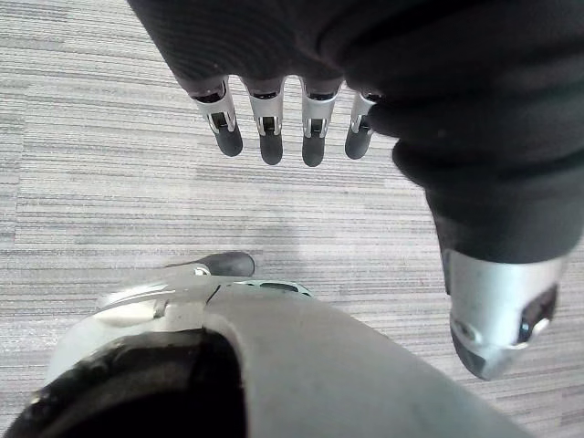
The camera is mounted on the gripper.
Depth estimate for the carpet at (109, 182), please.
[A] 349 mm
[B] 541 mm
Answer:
B
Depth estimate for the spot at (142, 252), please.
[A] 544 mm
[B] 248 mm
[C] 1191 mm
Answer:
A
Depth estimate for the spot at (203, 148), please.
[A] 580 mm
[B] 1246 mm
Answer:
A
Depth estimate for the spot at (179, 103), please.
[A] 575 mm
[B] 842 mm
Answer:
A
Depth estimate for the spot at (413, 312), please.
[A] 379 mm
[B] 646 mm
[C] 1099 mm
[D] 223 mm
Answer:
B
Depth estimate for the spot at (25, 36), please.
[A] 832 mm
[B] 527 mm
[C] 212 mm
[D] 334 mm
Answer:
B
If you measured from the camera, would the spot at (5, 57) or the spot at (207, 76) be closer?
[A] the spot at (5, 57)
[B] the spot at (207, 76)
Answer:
B
